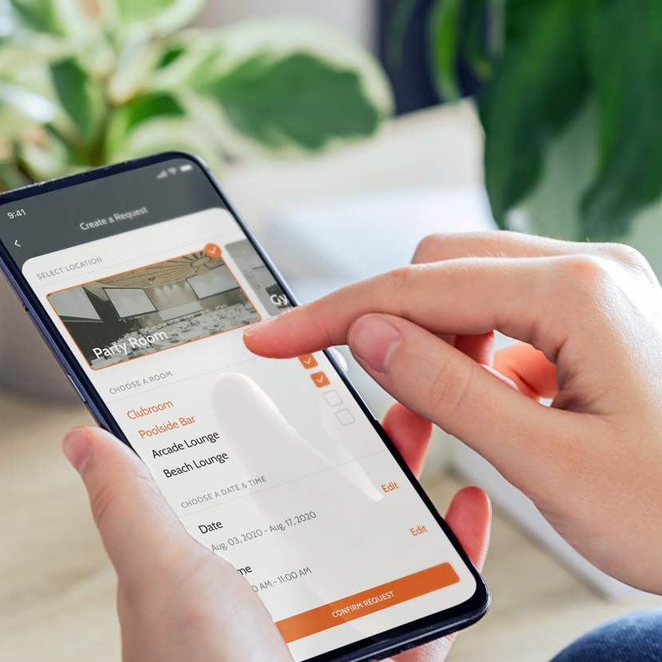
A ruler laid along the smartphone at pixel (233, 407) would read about 14.5 centimeters.
